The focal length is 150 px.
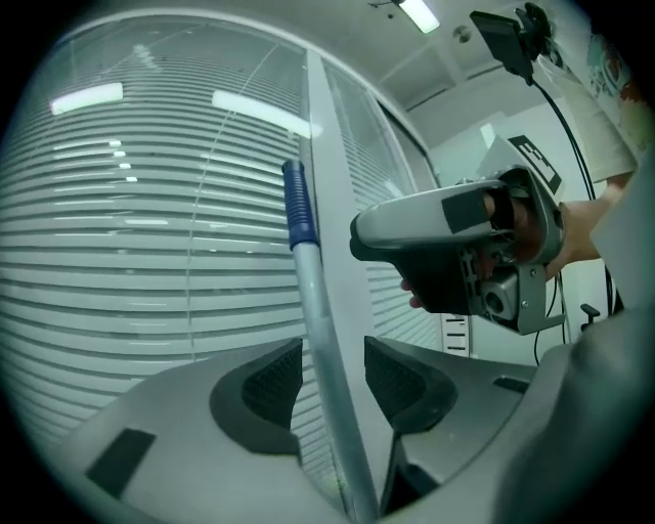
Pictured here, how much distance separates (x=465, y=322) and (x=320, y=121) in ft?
5.875

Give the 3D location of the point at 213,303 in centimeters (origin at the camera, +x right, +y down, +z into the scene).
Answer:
(-13.3, 4.6, 14.5)

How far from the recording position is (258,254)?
0.611 feet

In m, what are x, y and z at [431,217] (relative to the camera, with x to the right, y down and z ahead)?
(0.054, -0.024, 0.074)

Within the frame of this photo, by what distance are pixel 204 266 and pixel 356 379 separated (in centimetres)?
26.4

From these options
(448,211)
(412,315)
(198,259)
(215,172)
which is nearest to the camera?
(448,211)

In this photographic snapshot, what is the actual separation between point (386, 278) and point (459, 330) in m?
1.631

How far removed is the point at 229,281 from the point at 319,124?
39.5 centimetres

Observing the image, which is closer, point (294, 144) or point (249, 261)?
point (249, 261)

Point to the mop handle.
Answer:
(314, 317)

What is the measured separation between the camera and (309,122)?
0.291m

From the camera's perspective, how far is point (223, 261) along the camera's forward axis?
161mm

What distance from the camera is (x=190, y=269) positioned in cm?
13.8

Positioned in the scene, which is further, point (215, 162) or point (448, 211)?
point (215, 162)

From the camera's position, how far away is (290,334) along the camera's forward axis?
0.185m

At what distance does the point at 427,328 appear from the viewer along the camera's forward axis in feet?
1.396

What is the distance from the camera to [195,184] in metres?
0.152

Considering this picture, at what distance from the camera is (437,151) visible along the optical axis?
1270 mm
